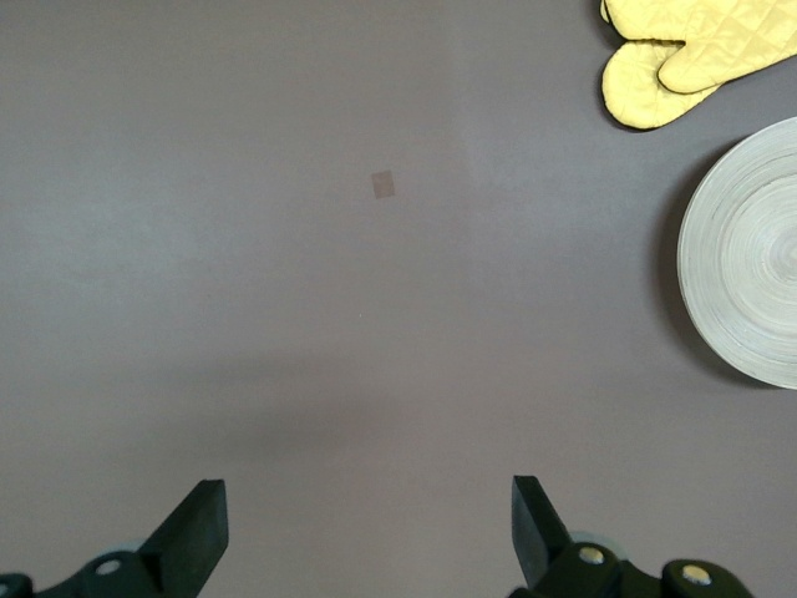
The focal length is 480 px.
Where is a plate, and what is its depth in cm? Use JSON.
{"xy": [737, 242], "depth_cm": 53.9}
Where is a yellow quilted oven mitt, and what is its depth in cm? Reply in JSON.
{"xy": [640, 102], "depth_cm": 53.6}
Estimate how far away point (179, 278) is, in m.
0.59
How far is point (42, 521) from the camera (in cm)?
62.9
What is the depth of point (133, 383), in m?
0.61
